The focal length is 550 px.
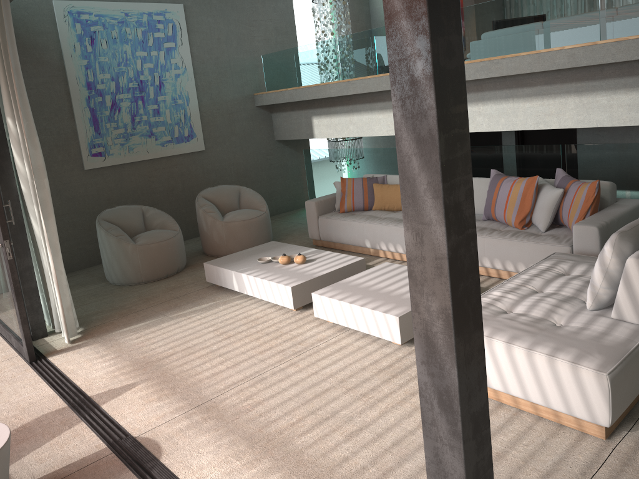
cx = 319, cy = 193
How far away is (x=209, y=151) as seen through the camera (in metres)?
8.09

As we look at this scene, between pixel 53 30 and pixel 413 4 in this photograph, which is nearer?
pixel 413 4

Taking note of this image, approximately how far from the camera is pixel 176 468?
9.18 feet

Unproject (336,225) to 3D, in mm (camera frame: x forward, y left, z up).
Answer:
(6330, -190, -370)

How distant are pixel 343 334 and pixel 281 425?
46.2 inches

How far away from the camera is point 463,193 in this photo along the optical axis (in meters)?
1.28

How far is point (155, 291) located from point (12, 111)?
2.24 m

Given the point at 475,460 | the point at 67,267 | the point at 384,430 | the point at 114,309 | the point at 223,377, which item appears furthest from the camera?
the point at 67,267

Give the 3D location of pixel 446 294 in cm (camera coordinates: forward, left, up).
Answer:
(127, -29, -23)

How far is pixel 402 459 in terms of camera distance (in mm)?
2663

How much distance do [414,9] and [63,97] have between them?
6500mm

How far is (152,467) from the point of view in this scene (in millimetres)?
2822

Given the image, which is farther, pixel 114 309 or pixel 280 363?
pixel 114 309

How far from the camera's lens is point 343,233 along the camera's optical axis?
626 cm

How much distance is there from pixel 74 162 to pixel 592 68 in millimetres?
5878

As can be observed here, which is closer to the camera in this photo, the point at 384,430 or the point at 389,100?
the point at 384,430

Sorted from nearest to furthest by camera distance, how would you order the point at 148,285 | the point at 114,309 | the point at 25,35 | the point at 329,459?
the point at 329,459, the point at 114,309, the point at 148,285, the point at 25,35

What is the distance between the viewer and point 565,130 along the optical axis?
7195 mm

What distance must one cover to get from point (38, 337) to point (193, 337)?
1468mm

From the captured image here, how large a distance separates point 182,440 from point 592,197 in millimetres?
3561

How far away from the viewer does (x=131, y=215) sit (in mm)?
6454

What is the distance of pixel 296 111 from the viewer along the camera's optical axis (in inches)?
329

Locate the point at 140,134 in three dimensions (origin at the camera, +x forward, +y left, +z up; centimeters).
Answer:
(736, 238, 79)
